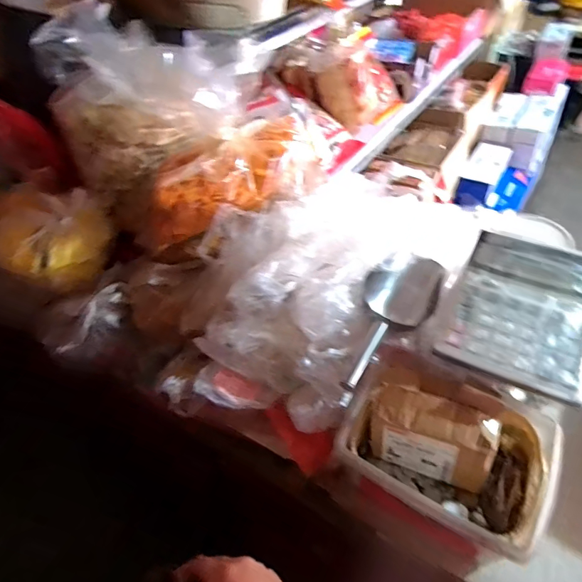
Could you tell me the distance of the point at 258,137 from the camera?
2.433 ft

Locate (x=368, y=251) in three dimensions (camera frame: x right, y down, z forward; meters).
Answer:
(0.109, -0.056, 0.591)

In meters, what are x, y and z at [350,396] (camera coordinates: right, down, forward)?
(0.070, 0.125, 0.492)

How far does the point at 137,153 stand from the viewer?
2.354ft

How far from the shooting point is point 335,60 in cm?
110.4

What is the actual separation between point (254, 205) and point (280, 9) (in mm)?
512

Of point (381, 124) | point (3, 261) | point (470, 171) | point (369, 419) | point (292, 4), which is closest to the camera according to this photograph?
point (369, 419)

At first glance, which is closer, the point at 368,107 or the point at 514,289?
the point at 514,289

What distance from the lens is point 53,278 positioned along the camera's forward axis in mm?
726

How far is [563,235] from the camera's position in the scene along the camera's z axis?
57.4 centimetres

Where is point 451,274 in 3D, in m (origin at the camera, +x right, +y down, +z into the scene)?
(0.227, -0.023, 0.589)

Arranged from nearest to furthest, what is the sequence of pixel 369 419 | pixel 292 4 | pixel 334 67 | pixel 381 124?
pixel 369 419 → pixel 292 4 → pixel 334 67 → pixel 381 124

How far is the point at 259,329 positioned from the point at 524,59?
2.356 m

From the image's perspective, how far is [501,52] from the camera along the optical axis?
2344 mm

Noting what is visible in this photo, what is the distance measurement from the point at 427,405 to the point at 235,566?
238 mm

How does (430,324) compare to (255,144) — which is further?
(255,144)

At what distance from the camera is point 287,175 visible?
66.9 centimetres

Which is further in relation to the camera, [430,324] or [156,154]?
[156,154]

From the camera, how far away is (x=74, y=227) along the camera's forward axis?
743 millimetres

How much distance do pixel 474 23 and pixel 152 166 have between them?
1.649 metres

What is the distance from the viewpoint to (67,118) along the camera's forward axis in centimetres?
67.1

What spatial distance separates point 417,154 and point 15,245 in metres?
1.450

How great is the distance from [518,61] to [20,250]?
8.034 ft
